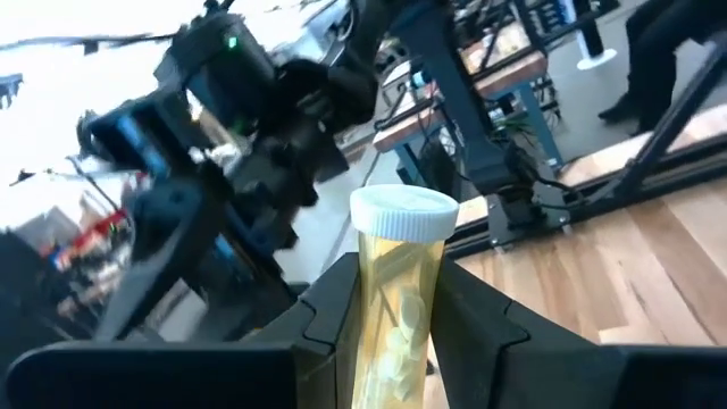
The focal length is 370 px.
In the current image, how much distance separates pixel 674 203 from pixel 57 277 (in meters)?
4.19

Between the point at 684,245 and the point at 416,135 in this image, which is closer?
the point at 684,245

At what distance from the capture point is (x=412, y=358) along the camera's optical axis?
9.2 centimetres

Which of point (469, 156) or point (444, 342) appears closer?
point (444, 342)

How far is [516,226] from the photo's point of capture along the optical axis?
60.0 cm

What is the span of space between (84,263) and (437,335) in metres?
4.15

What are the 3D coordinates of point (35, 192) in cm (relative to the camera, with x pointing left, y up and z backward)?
(332.4, 14.9, -366.4)

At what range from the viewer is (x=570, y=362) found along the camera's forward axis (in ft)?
0.14

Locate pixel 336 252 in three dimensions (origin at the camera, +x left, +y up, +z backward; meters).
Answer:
(0.228, -0.357, -2.906)

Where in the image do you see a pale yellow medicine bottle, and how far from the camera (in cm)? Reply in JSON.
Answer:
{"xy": [391, 324], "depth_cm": 9.0}

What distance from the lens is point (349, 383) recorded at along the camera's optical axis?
3.08 inches

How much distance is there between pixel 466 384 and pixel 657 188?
1.930 ft

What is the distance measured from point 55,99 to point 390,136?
3.46 meters

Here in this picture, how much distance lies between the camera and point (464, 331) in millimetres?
74

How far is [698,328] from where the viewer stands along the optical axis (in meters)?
0.36

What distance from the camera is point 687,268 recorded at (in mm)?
412

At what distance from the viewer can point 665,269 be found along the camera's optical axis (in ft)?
1.39

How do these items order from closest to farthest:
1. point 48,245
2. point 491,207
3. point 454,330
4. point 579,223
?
point 454,330 < point 579,223 < point 491,207 < point 48,245
